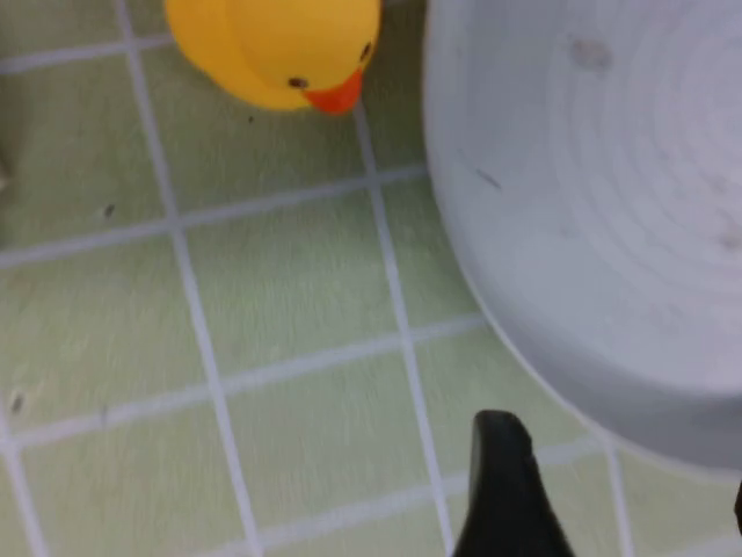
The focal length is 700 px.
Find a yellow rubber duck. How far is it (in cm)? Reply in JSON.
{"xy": [284, 55], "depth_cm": 14.2}
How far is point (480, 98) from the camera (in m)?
0.18
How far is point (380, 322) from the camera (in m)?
0.18
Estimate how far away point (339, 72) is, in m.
0.14
